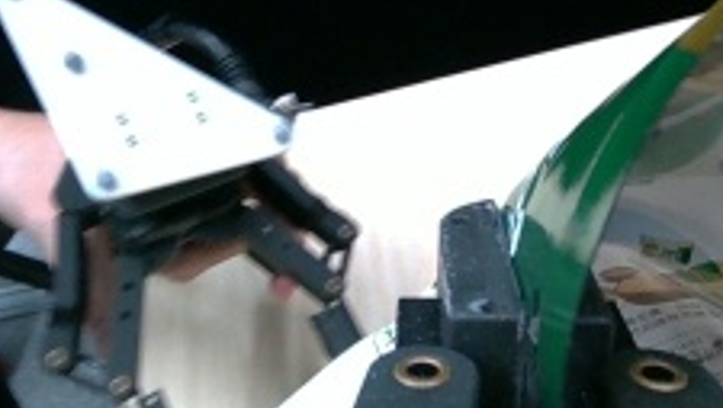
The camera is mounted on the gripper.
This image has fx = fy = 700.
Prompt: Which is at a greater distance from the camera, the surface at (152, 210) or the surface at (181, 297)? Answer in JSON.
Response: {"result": "surface at (181, 297)"}

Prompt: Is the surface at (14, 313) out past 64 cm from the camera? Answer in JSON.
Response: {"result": true}

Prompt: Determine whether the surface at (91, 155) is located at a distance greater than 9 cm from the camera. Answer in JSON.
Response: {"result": true}

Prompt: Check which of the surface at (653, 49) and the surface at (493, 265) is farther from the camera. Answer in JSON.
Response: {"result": "surface at (653, 49)"}

